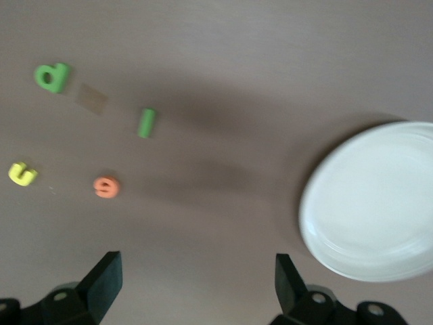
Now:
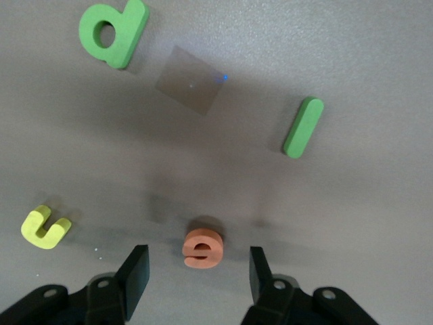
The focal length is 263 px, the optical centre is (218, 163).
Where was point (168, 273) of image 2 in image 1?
[91, 202]
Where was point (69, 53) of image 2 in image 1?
[31, 85]
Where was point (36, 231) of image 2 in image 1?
[17, 175]
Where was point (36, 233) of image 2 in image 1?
[17, 176]
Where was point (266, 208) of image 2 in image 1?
[137, 164]
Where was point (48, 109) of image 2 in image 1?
[22, 111]
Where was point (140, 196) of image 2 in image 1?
[72, 157]
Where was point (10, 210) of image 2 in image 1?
[3, 165]
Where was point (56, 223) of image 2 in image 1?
[28, 171]
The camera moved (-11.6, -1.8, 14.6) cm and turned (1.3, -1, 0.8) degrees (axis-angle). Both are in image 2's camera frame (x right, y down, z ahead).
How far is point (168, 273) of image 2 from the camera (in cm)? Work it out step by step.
Same point in image 1: (91, 202)
Lens distortion: small
Corrected for the turn = (91, 202) rotated by (-1.3, 1, -0.8) degrees = (97, 210)
Disparity in x = 97 − 168 = -71 px
Pixels from centre = 97 − 218 = -121 px
Depth = (focal length × move right − pixels from centre × move ahead) / disparity = (263 × (-11.6) − (-121) × 14.6) / (-71) = (-3050.8 − (-1766.6)) / (-71) = -1284.2 / (-71) = 18.1 cm
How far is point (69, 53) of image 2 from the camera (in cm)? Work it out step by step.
Same point in image 1: (31, 85)
Lens distortion: small
Corrected for the turn = (31, 85) rotated by (-1.3, 1, -0.8) degrees = (38, 95)
Disparity in y = 95 − 53 = 42 px
Pixels from centre = 95 − 163 = -68 px
Depth = (focal length × move down − pixels from centre × move ahead) / disparity = (263 × (-1.8) − (-68) × 14.6) / 42 = (-473.4 − (-992.8)) / 42 = 519.4 / 42 = 12.4 cm
